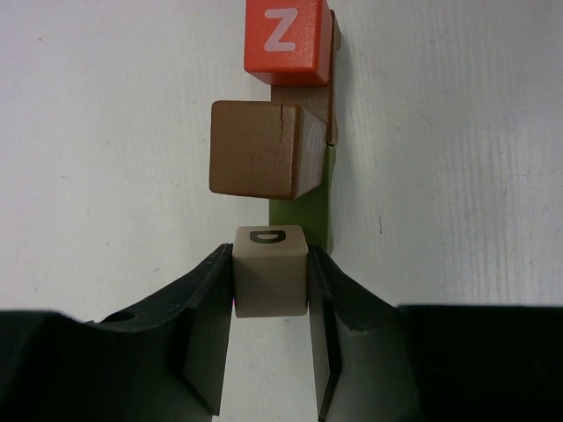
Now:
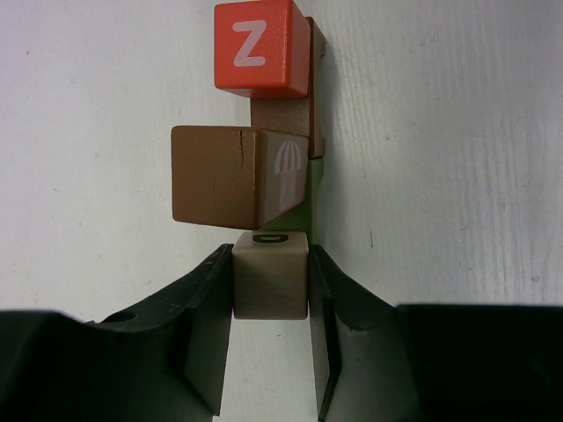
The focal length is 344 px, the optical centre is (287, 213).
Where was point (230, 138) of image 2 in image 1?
[270, 112]
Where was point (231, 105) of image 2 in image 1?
[247, 95]
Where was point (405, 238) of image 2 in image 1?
[412, 224]
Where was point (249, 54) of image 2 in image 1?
[279, 40]
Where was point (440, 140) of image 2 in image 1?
[447, 131]
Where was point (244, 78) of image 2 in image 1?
[274, 62]
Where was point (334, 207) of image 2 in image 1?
[345, 194]
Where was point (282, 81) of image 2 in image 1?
[310, 66]
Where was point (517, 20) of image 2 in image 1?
[520, 20]
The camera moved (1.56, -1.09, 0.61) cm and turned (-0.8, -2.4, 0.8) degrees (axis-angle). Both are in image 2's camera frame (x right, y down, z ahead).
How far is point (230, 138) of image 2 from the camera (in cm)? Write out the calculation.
Same point in image 1: (270, 112)
Lens distortion: small
Corrected for the turn = (270, 112) rotated by (0.8, 2.4, -0.8) degrees = (283, 107)
Disparity in x = 283 - 230 = 53 px
Pixels from centre = 283 - 287 = -4 px
Depth = (focal length · move right - pixels from centre · move ahead) / disparity = (344 · 1.56 - (-4) · 0.61) / 53 = (536.64 - (-2.44)) / 53 = 539.08 / 53 = 10.2 cm
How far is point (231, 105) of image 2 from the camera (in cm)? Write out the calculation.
Same point in image 1: (247, 95)
Lens distortion: small
Corrected for the turn = (247, 95) rotated by (0.8, 2.4, -0.8) degrees = (260, 91)
Disparity in x = 260 - 231 = 29 px
Pixels from centre = 260 - 287 = -27 px
Depth = (focal length · move right - pixels from centre · move ahead) / disparity = (344 · 1.56 - (-27) · 0.61) / 29 = (536.64 - (-16.47)) / 29 = 553.11 / 29 = 19.1 cm
